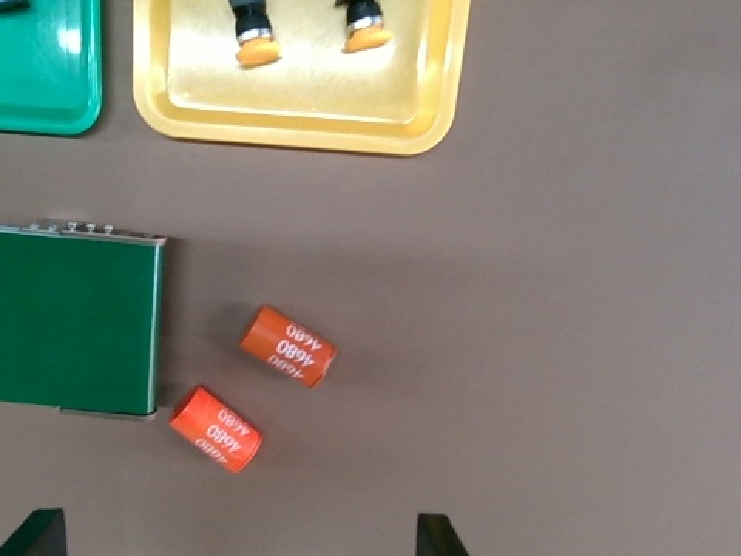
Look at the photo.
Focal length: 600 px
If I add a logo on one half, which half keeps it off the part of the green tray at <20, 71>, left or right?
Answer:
right
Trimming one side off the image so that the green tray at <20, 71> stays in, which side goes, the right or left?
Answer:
right
